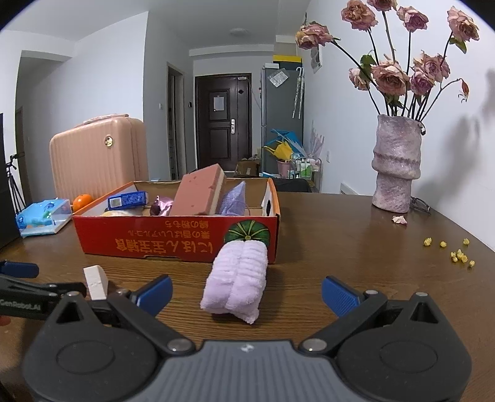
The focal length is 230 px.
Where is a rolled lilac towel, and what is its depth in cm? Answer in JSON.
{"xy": [237, 280], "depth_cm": 20.7}
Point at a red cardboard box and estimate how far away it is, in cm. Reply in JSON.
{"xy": [173, 243], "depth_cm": 29.6}
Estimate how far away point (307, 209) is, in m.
0.508
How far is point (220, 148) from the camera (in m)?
4.591
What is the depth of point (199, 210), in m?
0.297
